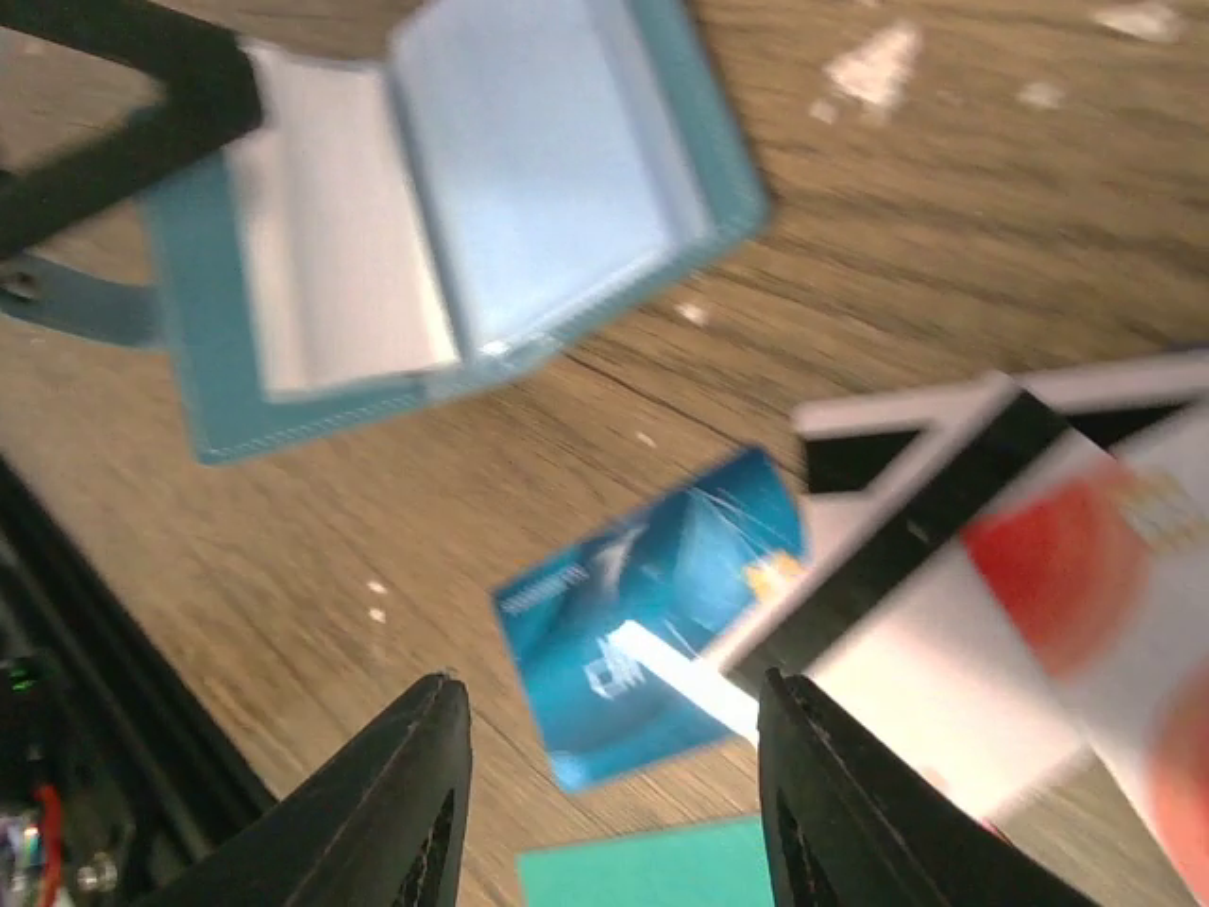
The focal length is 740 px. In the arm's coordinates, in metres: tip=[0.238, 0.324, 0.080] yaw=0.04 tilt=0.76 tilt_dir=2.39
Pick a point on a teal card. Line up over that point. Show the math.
Teal card: pixel (711, 864)
Where the gripper would land: (792, 645)
Error right in the picture ≈ -0.020 m
Error up in the picture ≈ -0.050 m
Picture right, in the arm's axes = (cos(yaw), sin(yaw)) = (cos(0.04), sin(0.04)) = (0.999, 0.040)
Picture up, in the arm's axes = (-sin(yaw), cos(yaw)) = (-0.040, 0.999)
Move = error right * picture right + error up * picture up = -0.020 * (0.999, 0.040) + (-0.050) * (-0.040, 0.999) = (-0.018, -0.051) m
Goal = tip + move = (0.238, 0.324) + (-0.018, -0.051) = (0.220, 0.273) m
Length of the move = sqrt((-0.018)^2 + (-0.051)^2) = 0.054 m
Lined up to begin with (within 0.02 m)? 0.054 >= 0.02, so no
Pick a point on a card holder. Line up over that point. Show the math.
Card holder: pixel (556, 169)
Where the gripper would land: (792, 645)
Error right in the picture ≈ -0.047 m
Error up in the picture ≈ 0.105 m
Picture right, in the arm's axes = (cos(yaw), sin(yaw)) = (cos(0.04), sin(0.04)) = (0.999, 0.040)
Picture up, in the arm's axes = (-sin(yaw), cos(yaw)) = (-0.040, 0.999)
Move = error right * picture right + error up * picture up = -0.047 * (0.999, 0.040) + 0.105 * (-0.040, 0.999) = (-0.051, 0.103) m
Goal = tip + move = (0.238, 0.324) + (-0.051, 0.103) = (0.187, 0.427) m
Length of the move = sqrt((-0.051)^2 + 0.103^2) = 0.115 m
Lined up to begin with (within 0.02 m)? 0.115 >= 0.02, so no
